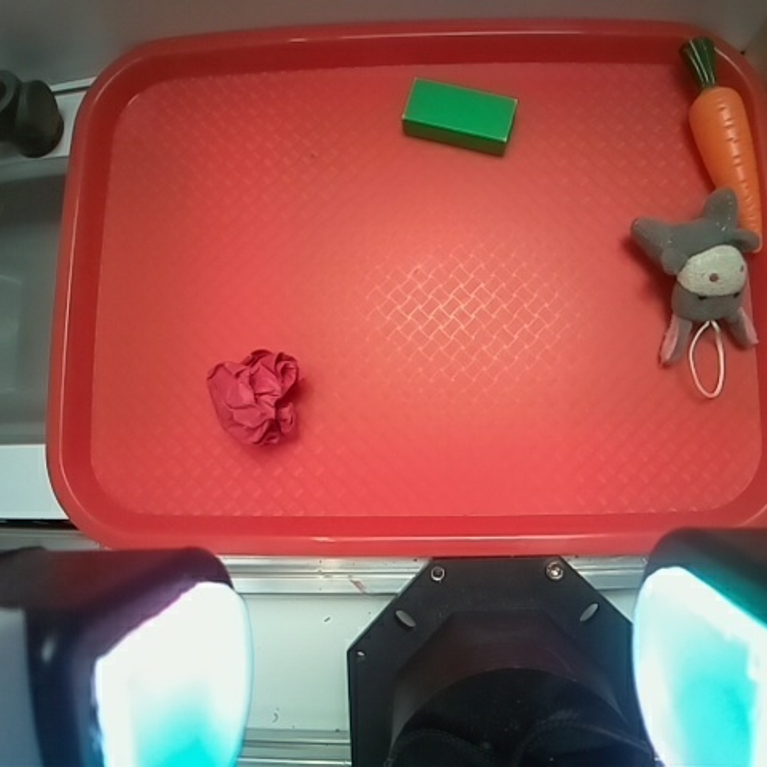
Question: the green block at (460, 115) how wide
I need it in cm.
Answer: 3.9 cm

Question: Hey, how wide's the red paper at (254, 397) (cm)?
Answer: 4.7 cm

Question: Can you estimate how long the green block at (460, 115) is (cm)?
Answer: 6.8 cm

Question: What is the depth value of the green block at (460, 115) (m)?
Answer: 0.330 m

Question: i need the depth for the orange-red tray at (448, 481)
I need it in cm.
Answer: 31.5 cm

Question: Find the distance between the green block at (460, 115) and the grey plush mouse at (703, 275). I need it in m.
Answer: 0.177 m

